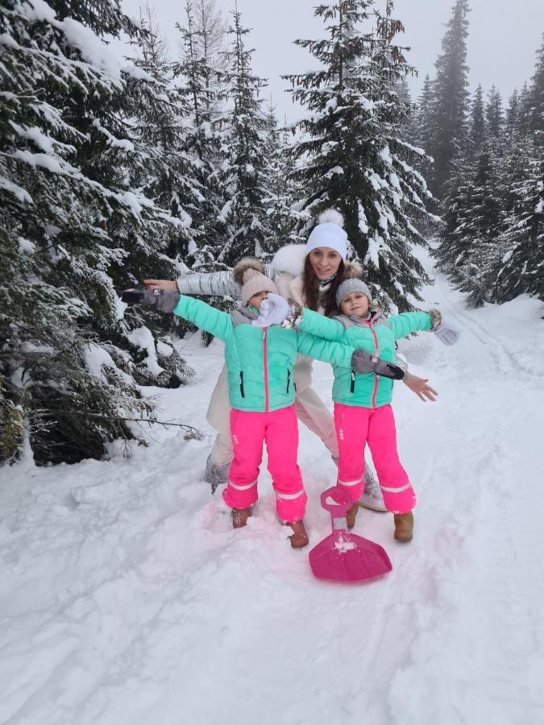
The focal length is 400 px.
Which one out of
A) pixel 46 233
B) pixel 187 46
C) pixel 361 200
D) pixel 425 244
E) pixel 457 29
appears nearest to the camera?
pixel 46 233

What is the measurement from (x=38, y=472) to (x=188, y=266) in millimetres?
11623

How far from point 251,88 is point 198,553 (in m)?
15.6

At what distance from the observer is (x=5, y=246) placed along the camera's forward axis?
3.33 m

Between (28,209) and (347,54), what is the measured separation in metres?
9.94

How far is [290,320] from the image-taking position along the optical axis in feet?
9.47

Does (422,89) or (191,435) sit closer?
(191,435)

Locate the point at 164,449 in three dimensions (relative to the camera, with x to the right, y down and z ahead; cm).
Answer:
(-130, 106, 483)

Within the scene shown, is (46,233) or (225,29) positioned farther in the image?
(225,29)

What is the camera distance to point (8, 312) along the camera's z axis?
3264mm

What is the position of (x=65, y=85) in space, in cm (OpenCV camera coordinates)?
(-187, -251, 362)

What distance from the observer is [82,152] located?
587 cm

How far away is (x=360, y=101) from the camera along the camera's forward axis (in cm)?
970

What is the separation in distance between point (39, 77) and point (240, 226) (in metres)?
12.5

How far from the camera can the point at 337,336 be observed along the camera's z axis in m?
3.14

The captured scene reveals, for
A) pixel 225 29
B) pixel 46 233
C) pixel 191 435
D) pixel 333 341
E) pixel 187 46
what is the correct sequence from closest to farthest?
pixel 333 341, pixel 46 233, pixel 191 435, pixel 187 46, pixel 225 29

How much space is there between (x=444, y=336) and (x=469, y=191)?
27.9m

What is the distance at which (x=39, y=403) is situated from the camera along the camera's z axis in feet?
14.1

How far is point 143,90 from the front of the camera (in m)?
5.58

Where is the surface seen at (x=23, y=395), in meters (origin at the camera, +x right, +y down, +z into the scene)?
(-2.13, 0.28, 3.42)

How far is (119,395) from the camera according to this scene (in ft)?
13.4

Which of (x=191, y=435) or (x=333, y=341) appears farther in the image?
(x=191, y=435)

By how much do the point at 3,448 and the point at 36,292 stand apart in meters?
1.33
